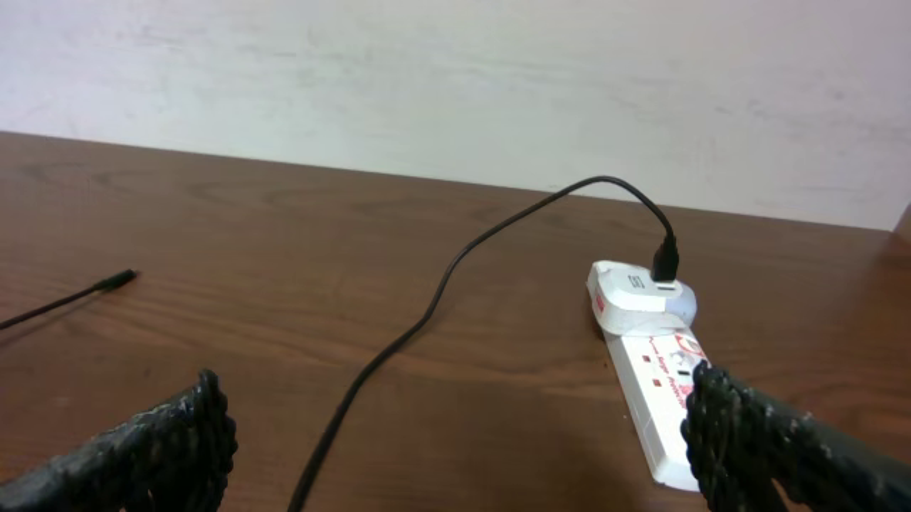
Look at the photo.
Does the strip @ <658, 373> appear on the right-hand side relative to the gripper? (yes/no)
Yes
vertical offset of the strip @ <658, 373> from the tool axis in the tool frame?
Down: 12.9 cm
